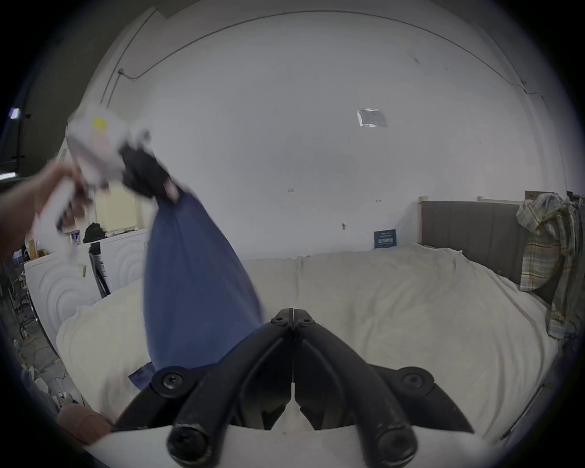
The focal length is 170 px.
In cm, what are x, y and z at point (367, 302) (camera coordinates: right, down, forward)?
(24.4, 22.0, 50.2)

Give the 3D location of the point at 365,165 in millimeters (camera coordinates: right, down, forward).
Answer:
(507, -478, 1071)

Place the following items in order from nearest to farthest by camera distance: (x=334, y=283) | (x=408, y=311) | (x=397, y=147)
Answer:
1. (x=408, y=311)
2. (x=334, y=283)
3. (x=397, y=147)

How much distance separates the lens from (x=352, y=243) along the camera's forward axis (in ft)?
3.818

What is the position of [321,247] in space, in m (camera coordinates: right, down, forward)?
(0.204, 0.090, 1.189)

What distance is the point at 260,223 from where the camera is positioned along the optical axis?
1213 mm

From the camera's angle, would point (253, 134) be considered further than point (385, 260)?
Yes

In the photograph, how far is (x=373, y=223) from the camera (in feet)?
3.700

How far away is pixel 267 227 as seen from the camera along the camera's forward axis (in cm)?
121.0

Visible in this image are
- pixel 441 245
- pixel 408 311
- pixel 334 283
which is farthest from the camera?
pixel 441 245

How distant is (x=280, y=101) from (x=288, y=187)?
690 millimetres

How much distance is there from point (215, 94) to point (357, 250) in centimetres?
173.7

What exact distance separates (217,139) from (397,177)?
4.545 ft

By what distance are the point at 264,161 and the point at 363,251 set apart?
0.912 metres

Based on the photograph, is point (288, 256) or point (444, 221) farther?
point (288, 256)

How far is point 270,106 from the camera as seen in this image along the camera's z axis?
1.065m

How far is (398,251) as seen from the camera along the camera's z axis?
36.12 inches

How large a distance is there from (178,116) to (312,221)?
157.3 centimetres

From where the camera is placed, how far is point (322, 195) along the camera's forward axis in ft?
3.732

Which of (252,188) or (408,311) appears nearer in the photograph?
(408,311)

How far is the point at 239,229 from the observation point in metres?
1.236

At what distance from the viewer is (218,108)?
1.101 m

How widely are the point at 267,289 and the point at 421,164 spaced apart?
1363 millimetres
